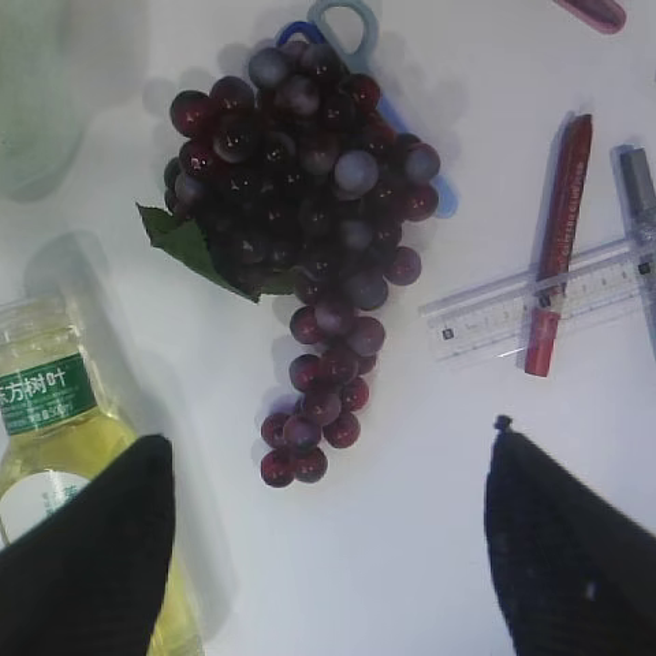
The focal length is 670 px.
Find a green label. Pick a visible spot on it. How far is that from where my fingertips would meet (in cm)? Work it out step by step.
Where the fingertips would meet: pixel (330, 482), depth ~ 12.0 cm
Green label: pixel (51, 392), depth ~ 30.7 cm
Forward = object depth - fingertip depth = 30.7 - 12.0 = 18.7 cm
Right of the fingertips ~ -12.4 cm
Down from the fingertips ~ 0.8 cm
Distance = sqrt(forward**2 + right**2 + down**2) = sqrt(18.7**2 + (-12.4)**2 + 0.8**2) = 22.5 cm
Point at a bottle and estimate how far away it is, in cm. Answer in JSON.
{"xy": [66, 438], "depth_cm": 30.4}
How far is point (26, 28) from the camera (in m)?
0.340
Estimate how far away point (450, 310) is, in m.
0.347
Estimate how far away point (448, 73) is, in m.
0.340
